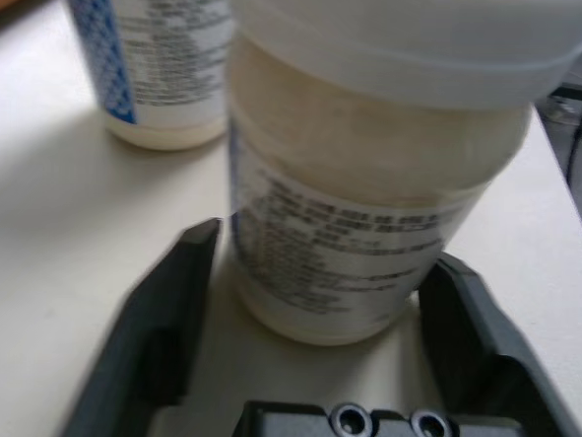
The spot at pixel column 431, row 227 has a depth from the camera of 2.6 in.
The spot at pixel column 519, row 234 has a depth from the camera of 5.5 in.
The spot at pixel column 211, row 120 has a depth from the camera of 5.5 in.
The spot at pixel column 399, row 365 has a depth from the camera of 4.0 in.
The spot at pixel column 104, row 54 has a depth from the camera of 4.7 in.
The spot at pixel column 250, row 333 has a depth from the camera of 4.1 in.
